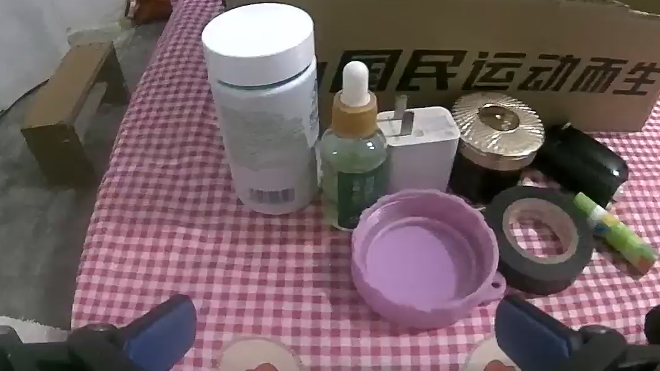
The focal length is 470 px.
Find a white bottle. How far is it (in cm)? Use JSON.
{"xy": [260, 46], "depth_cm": 18.9}
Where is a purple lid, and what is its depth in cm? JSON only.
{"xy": [426, 256], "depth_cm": 23.6}
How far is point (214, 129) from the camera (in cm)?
30.8
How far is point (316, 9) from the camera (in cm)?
22.7
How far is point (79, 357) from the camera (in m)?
0.076
